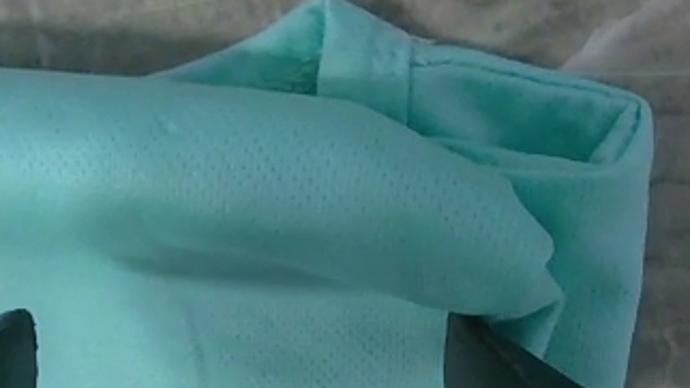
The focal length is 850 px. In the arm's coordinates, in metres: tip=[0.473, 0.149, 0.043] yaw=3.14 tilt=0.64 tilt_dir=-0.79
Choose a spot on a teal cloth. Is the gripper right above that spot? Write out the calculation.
Teal cloth: at (241, 236)
Going straight down, the gripper lands at: (263, 305)
Gap right in the picture ~ 0.010 m (as if seen from straight overhead; perspective puts the point's pixel left of the landing spot)
Gap up in the picture ~ 0.026 m
Picture right, in the arm's axes = (cos(yaw), sin(yaw)) = (cos(3.14), sin(3.14)) = (-1.000, 0.002)
Picture up, in the arm's axes = (-sin(yaw), cos(yaw)) = (-0.002, -1.000)
Move = gap right * picture right + gap up * picture up = 0.010 * (-1.000, 0.002) + 0.026 * (-0.002, -1.000) = (-0.010, -0.026) m
New position = tip + move = (0.473, 0.149) + (-0.010, -0.026) = (0.463, 0.123) m
Distance to move = sqrt((-0.010)**2 + (-0.026)**2) = 0.028 m
Lined up (within 0.02 m)? 0.028 >= 0.02, so no
